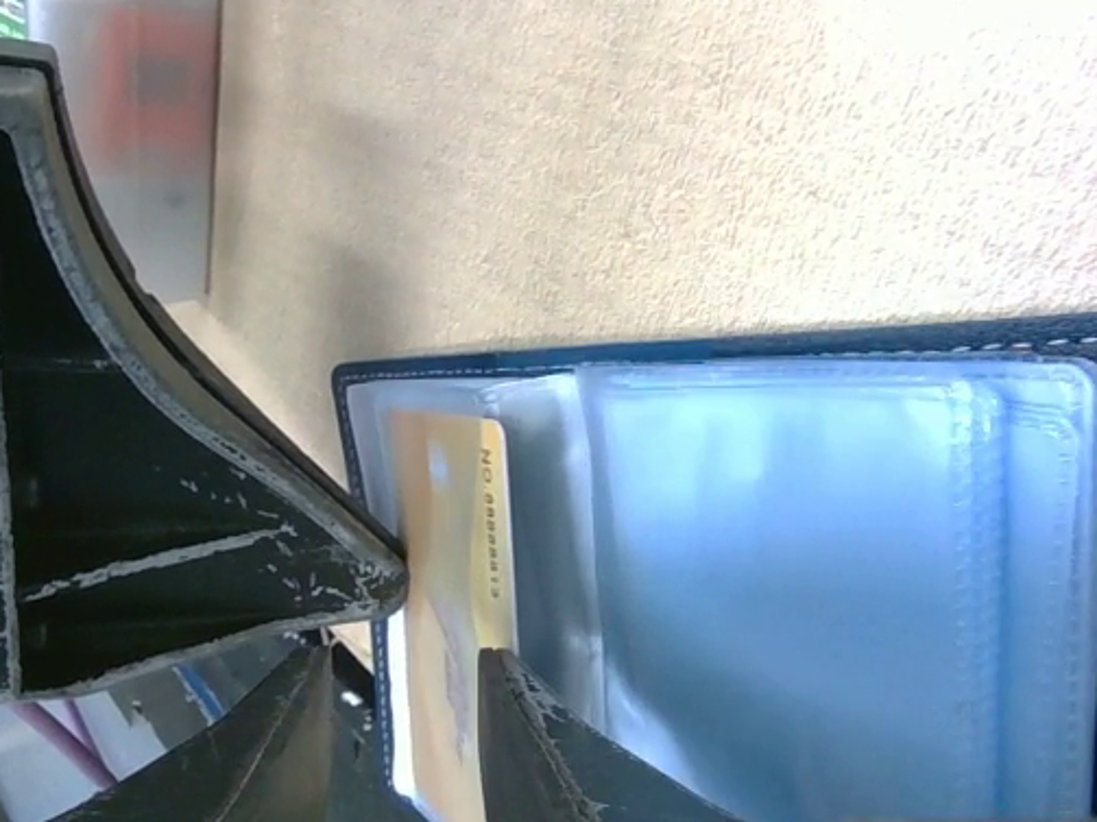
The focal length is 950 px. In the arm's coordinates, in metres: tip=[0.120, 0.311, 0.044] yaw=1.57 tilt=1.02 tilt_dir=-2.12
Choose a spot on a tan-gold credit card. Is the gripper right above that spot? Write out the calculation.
Tan-gold credit card: pixel (454, 618)
Where the gripper would land: (539, 627)
Gap right in the picture ≈ -0.023 m
Gap up in the picture ≈ -0.007 m
Picture right, in the arm's axes = (cos(yaw), sin(yaw)) = (cos(1.57), sin(1.57)) = (0.001, 1.000)
Picture up, in the arm's axes = (-sin(yaw), cos(yaw)) = (-1.000, 0.001)
Move = gap right × picture right + gap up × picture up = -0.023 × (0.001, 1.000) + (-0.007) × (-1.000, 0.001) = (0.007, -0.023) m
Goal = tip + move = (0.120, 0.311) + (0.007, -0.023) = (0.127, 0.288) m
Distance to move = √(0.007² + (-0.023)²) = 0.024 m
Lined up (within 0.02 m)? 0.024 ≥ 0.02, so no
